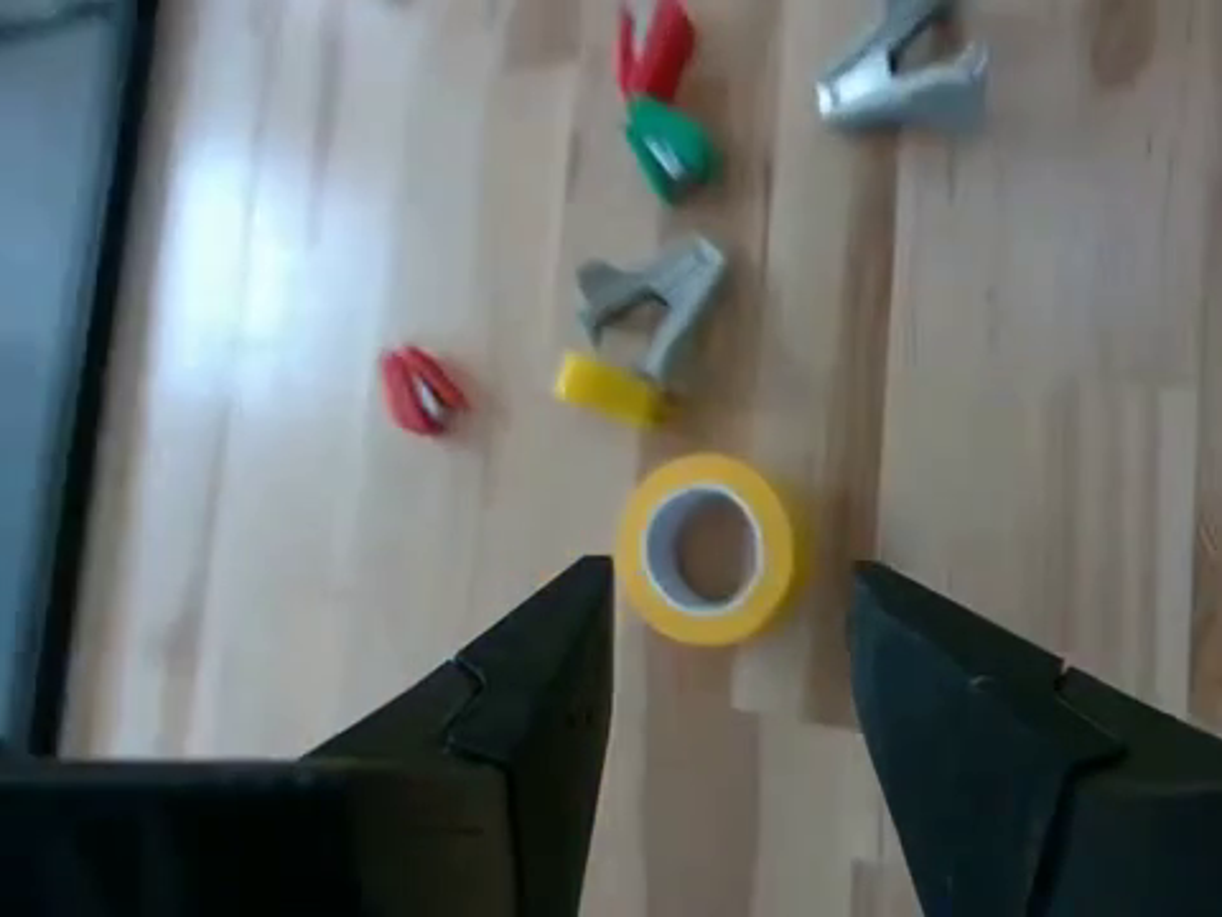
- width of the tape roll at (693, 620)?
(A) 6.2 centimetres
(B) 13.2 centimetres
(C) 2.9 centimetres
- (A) 6.2 centimetres
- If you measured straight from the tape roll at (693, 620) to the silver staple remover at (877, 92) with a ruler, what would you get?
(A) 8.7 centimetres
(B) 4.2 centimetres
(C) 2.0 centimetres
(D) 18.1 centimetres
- (D) 18.1 centimetres
